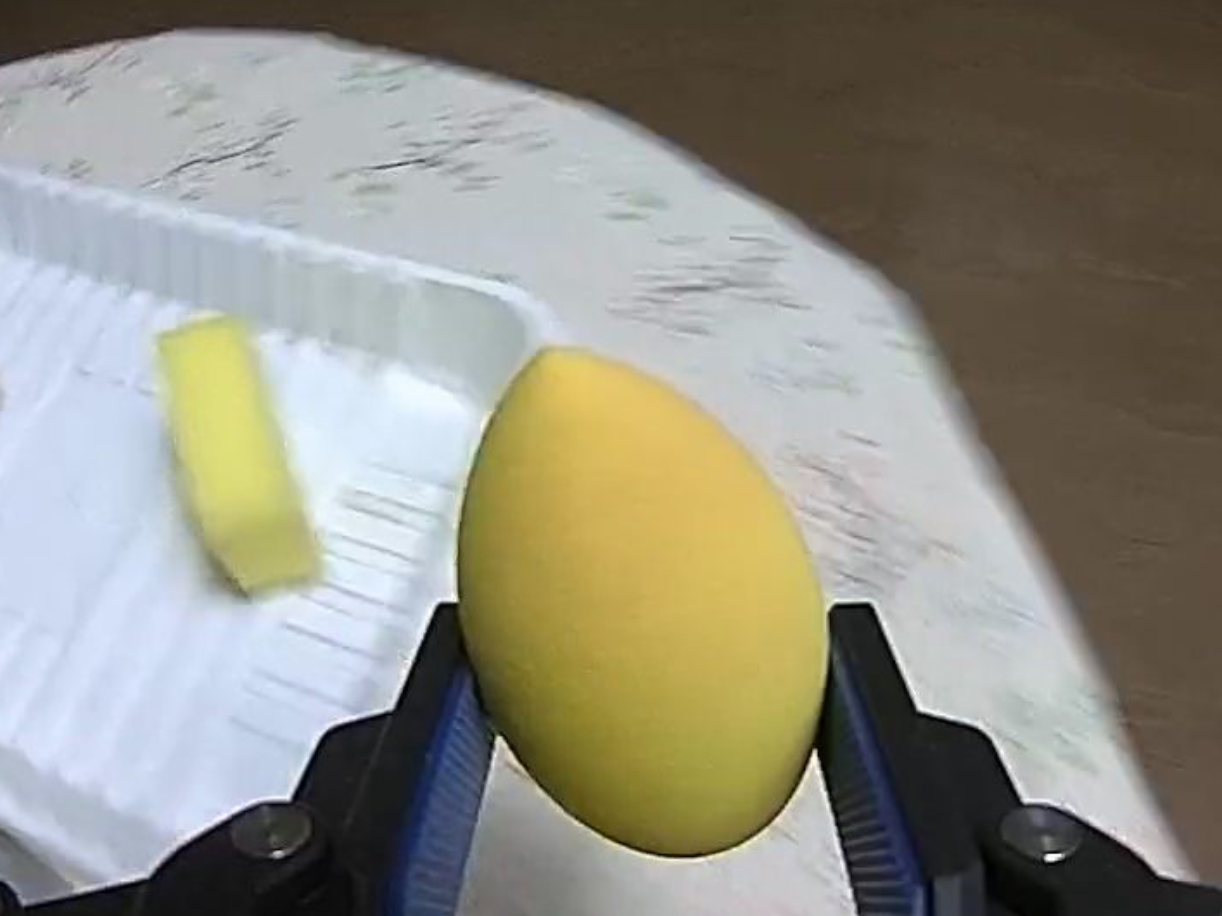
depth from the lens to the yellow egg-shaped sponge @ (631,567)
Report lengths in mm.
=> roughly 89 millimeters
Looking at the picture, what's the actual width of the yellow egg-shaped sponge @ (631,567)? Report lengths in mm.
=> roughly 32 millimeters
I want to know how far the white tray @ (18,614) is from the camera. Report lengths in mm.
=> roughly 262 millimeters
